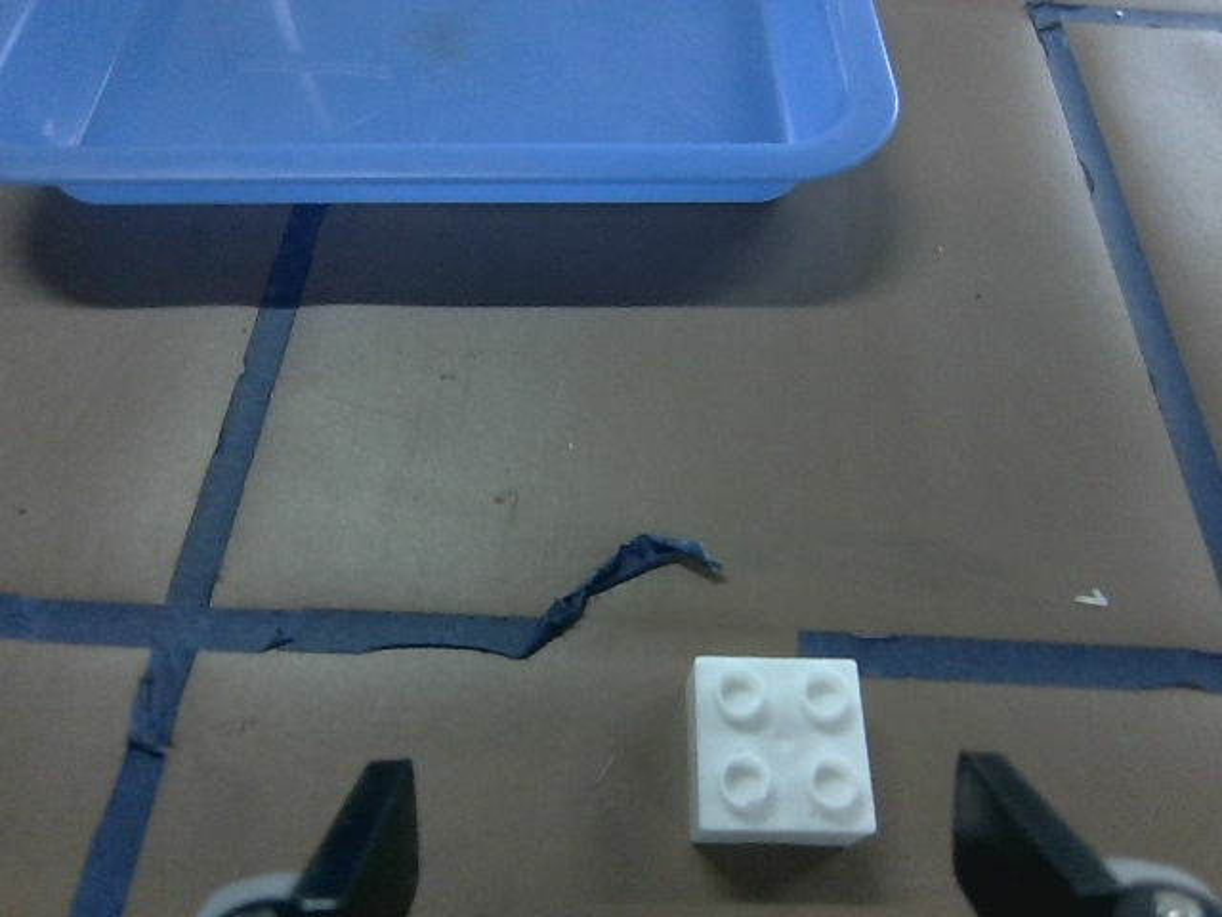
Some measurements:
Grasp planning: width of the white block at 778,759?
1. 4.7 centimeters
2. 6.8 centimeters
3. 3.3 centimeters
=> 3
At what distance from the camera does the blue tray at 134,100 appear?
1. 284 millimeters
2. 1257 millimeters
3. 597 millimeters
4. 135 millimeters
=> 1
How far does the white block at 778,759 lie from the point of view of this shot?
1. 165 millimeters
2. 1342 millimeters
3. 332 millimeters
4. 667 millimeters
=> 1
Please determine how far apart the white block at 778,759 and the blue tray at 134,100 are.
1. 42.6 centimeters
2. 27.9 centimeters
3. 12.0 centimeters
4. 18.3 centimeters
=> 2
